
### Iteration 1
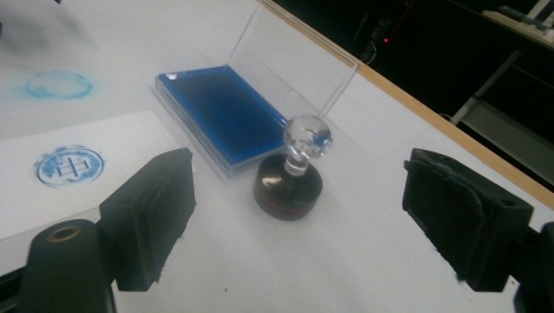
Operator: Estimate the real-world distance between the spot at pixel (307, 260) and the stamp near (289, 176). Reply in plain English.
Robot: In the real scene, the spot at pixel (307, 260) and the stamp near (289, 176) are separated by 62 mm, point to point.
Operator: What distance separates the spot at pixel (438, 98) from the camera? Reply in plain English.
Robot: The distance from the camera to the spot at pixel (438, 98) is 1574 mm.
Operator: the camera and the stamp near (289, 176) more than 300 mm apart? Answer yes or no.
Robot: No
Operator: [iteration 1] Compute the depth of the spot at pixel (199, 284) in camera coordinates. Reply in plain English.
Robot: The spot at pixel (199, 284) lies at roughly 170 mm from the camera.

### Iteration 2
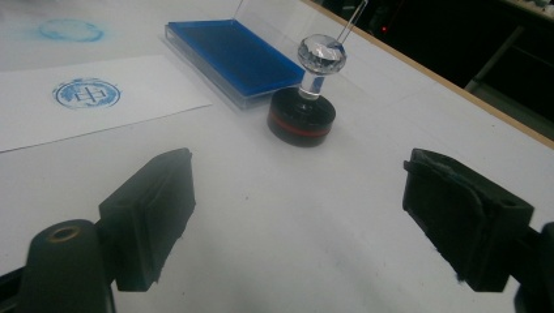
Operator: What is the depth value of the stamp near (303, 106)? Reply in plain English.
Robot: Along the camera's viewing axis, the stamp near (303, 106) is 215 mm out.
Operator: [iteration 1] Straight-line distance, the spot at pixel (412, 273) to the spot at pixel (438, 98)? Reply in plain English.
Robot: Going straight from the spot at pixel (412, 273) to the spot at pixel (438, 98) covers 1624 mm.
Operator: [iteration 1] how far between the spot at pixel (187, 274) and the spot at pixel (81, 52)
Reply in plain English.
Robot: The direct distance between the spot at pixel (187, 274) and the spot at pixel (81, 52) works out to 269 mm.
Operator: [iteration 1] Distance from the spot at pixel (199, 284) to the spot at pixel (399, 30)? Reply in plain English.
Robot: The straight-line distance between the spot at pixel (399, 30) and the spot at pixel (199, 284) is 1911 mm.
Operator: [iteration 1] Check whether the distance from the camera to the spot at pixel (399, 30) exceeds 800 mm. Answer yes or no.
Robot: Yes
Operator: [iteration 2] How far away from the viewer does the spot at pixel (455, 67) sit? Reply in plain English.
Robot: The z-distance from the camera to the spot at pixel (455, 67) is 1484 mm.
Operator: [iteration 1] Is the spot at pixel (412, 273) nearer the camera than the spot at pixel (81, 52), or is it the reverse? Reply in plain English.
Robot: In the depth comparison of the spot at pixel (412, 273) and the spot at pixel (81, 52), the closer one is the spot at pixel (412, 273).
